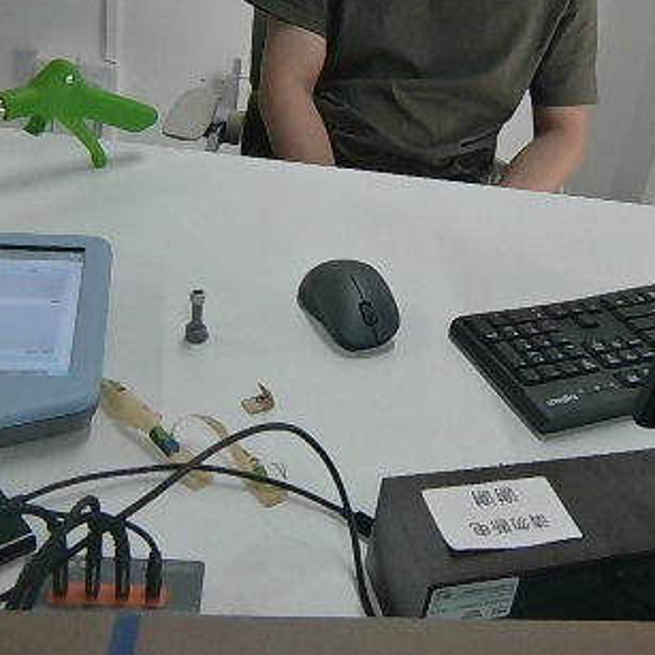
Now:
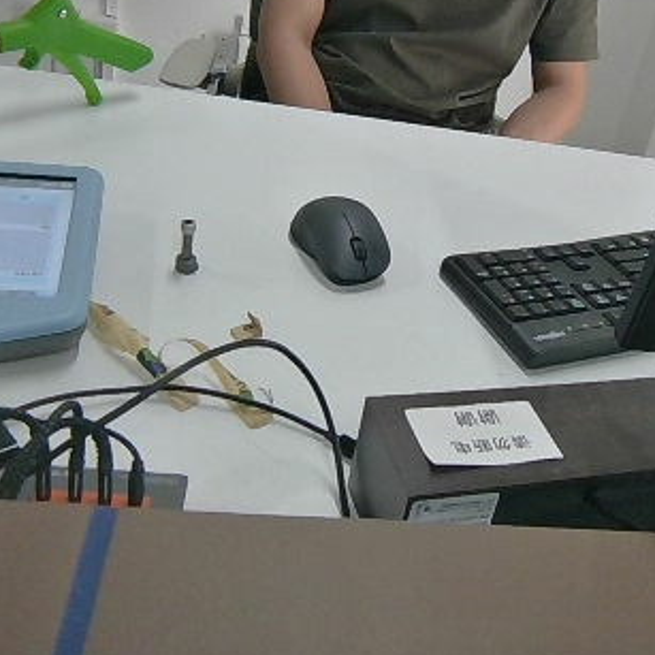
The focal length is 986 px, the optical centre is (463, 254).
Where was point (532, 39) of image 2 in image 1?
[532, 84]
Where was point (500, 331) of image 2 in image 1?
[512, 396]
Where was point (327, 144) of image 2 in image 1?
[332, 201]
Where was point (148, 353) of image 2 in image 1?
[161, 431]
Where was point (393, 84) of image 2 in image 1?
[396, 132]
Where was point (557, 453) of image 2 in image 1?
[576, 532]
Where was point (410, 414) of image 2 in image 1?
[428, 496]
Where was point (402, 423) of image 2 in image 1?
[419, 505]
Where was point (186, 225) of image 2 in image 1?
[195, 295]
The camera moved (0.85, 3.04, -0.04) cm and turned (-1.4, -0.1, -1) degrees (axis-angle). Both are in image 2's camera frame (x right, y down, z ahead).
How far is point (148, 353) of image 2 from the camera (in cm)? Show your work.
In image 1: (161, 431)
Lens distortion: small
With the camera's turn undone = (161, 431) rotated by (1.4, 0.1, 1) degrees = (161, 401)
Shift in y = 401 - 353 = 48 px
Pixels from centre = 401 - 254 = 147 px
Depth = (focal length × move down - pixels from centre × move ahead) / shift = (986 × 3.04 - 147 × (-0.04)) / 48 = (2997.44 - (-5.88)) / 48 = 3003.32 / 48 = 62.6 cm
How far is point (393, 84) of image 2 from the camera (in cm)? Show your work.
In image 1: (396, 132)
Lens distortion: small
With the camera's turn undone = (396, 132) rotated by (1.4, 0.1, 1) degrees = (400, 106)
Shift in y = 106 - 84 = 22 px
Pixels from centre = 106 - 254 = -148 px
Depth = (focal length × move down - pixels from centre × move ahead) / shift = (986 × 3.04 - (-148) × (-0.04)) / 22 = (2997.44 - 5.92) / 22 = 2991.52 / 22 = 136.0 cm
